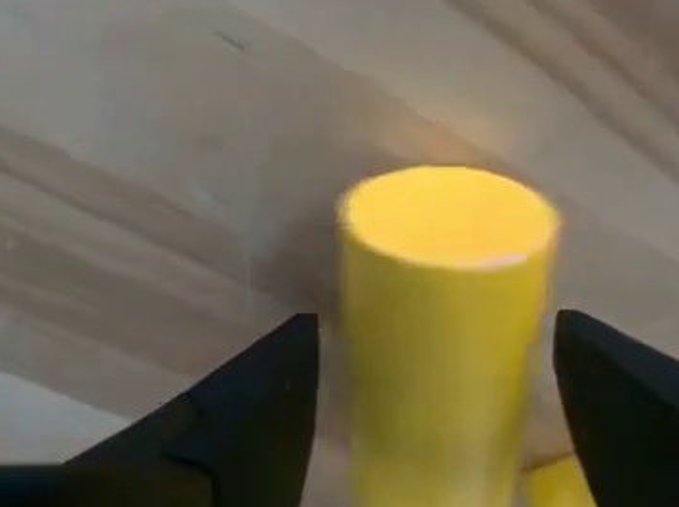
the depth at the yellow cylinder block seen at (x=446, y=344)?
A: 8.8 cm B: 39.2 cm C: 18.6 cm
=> A: 8.8 cm
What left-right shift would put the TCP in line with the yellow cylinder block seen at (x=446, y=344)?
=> left: 0.2 cm
